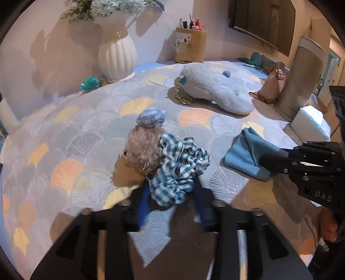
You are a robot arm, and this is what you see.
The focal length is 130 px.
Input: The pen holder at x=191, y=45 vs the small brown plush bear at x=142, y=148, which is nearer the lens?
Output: the small brown plush bear
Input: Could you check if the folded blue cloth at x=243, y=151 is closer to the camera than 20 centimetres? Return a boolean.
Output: true
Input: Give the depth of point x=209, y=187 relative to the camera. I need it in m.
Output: 0.123 metres
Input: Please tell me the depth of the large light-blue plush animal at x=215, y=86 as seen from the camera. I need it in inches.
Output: 7.0 inches
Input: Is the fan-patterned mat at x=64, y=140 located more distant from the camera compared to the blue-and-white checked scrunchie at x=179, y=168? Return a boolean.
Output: true
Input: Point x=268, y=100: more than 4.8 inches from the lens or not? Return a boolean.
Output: true
